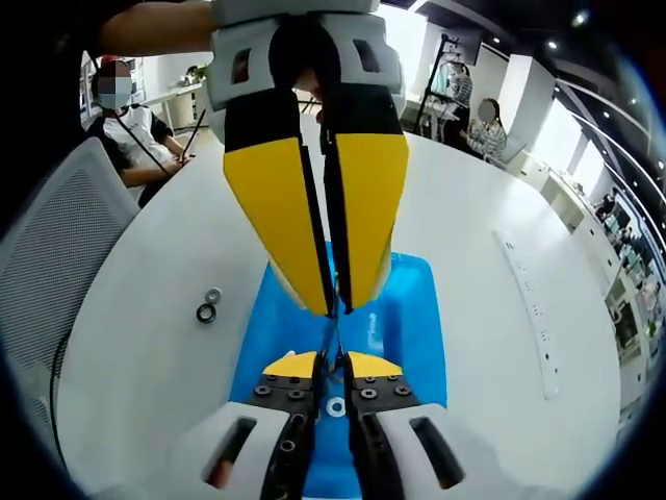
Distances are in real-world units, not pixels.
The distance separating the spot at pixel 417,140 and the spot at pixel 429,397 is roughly 0.668 metres.
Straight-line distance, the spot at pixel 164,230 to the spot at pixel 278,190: 0.257 metres.
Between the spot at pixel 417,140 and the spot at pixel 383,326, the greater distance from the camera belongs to the spot at pixel 417,140.
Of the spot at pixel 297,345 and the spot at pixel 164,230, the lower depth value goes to the spot at pixel 297,345.
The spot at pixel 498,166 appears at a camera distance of 1.552 metres.
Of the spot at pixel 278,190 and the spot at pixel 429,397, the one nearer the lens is the spot at pixel 278,190.
